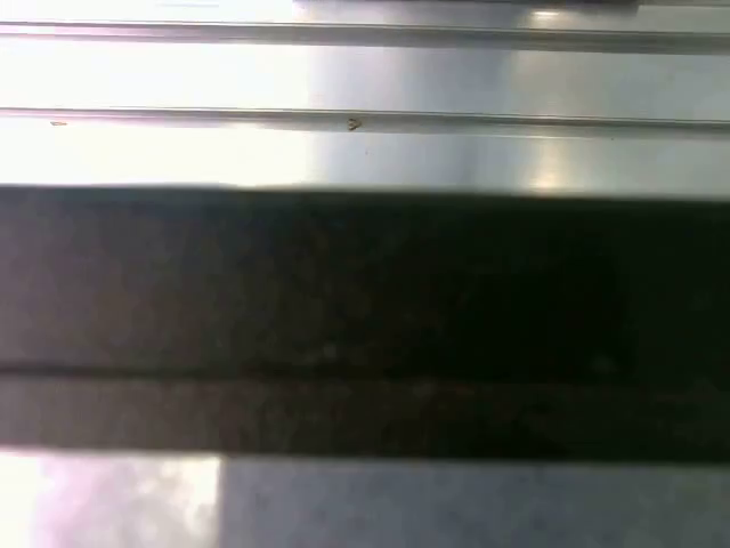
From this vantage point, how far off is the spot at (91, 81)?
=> 19.9 cm
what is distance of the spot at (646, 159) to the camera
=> 19.6 cm
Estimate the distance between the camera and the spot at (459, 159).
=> 19.9 cm
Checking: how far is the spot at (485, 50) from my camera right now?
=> 20.0 cm
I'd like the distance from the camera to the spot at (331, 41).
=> 20.0 cm
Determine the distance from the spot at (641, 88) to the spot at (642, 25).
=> 2.9 cm
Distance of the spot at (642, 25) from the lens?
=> 19.8 cm
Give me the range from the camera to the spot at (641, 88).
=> 19.7 cm
